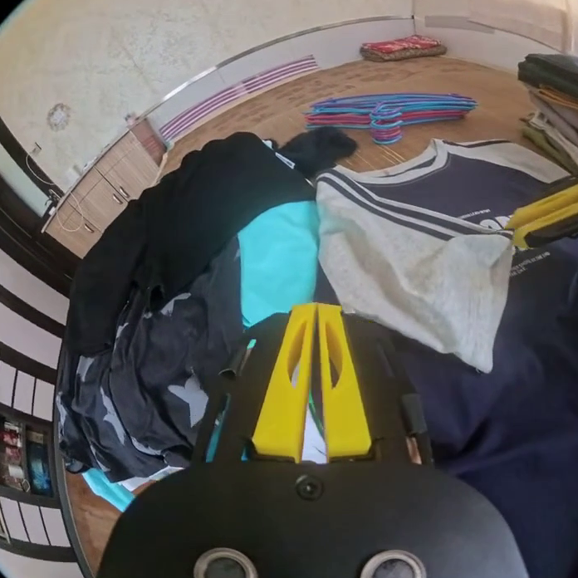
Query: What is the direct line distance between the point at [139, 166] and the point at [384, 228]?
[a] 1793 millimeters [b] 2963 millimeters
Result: [a] 1793 millimeters
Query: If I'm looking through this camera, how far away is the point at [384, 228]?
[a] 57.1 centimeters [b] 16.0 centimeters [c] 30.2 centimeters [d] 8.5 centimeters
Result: [c] 30.2 centimeters
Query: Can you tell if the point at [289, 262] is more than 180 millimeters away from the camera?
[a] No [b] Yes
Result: [b] Yes
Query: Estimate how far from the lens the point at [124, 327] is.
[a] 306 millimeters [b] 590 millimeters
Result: [a] 306 millimeters
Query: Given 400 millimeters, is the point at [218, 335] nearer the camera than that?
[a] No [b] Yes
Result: [b] Yes
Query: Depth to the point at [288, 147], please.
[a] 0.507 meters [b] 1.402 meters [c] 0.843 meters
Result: [a] 0.507 meters
